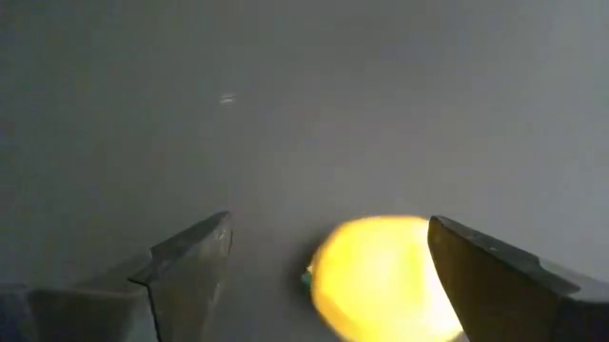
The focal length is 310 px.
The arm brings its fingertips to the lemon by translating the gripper 0.021 m right, 0.039 m down and 0.005 m forward.
